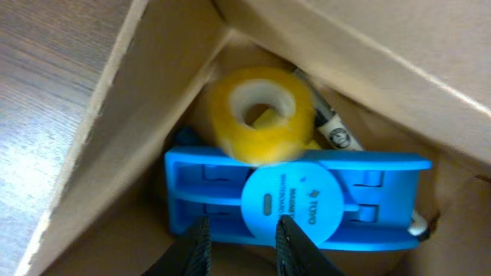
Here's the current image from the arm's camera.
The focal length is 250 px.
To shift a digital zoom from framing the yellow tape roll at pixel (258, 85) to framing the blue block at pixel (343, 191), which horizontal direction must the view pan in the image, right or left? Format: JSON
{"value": "right"}
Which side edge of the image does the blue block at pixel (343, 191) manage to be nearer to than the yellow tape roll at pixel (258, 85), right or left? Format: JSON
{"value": "right"}
